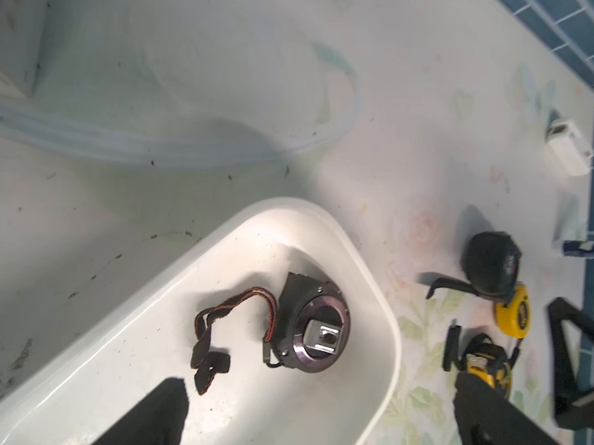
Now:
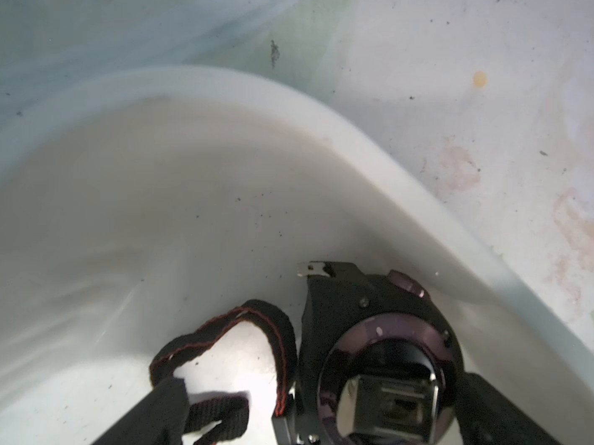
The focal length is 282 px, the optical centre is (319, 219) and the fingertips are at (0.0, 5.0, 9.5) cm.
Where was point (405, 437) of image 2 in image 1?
[328, 350]
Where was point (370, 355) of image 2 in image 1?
[319, 311]
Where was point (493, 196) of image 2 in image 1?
[365, 257]
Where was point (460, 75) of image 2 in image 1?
[358, 202]
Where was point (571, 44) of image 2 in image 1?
[397, 201]
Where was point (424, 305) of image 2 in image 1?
[340, 296]
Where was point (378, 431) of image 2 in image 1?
[317, 347]
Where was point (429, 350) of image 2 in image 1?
[342, 314]
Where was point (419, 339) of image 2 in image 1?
[340, 309]
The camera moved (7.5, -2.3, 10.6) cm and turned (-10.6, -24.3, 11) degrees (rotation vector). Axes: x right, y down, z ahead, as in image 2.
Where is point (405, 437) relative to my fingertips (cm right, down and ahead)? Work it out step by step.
In image 1: (328, 350)
Lens distortion: small
Without the rotation = (328, 350) rotated by (10.6, 24.3, -11) degrees = (474, 287)
Shift in y = 287 - 437 = -150 px
Pixels from centre = 287 - 219 = 68 px
Depth = (focal length * move down - pixels from centre * move ahead) / shift = (282 * (-2.3) - 68 * 10.6) / (-150) = (-648.6 - 720.8) / (-150) = -1369.4 / (-150) = 9.1 cm
Right of the camera: about 2.8 cm
Down from the camera: about 6.6 cm
From the fingertips = (right, down, depth) - fingertips = (2.8, 6.6, 9.1) - (0.0, 5.0, 9.5) = (2.8, 1.6, -0.4) cm
Would closing now pinch that exact spot? maybe
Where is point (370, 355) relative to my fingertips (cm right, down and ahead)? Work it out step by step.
In image 1: (319, 311)
Lens distortion: small
Without the rotation = (319, 311) rotated by (10.6, 24.3, -11) degrees = (458, 248)
Shift in y = 248 - 355 = -107 px
Pixels from centre = 248 - 219 = 29 px
Depth = (focal length * move down - pixels from centre * move ahead) / shift = (282 * (-2.3) - 29 * 10.6) / (-107) = (-648.6 - 307.4) / (-107) = -956 / (-107) = 8.9 cm
Right of the camera: about 1.6 cm
Down from the camera: about 4.0 cm
From the fingertips = (right, down, depth) - fingertips = (1.6, 4.0, 8.9) - (0.0, 5.0, 9.5) = (1.6, -1.0, -0.6) cm
Would closing now pinch that exact spot? maybe
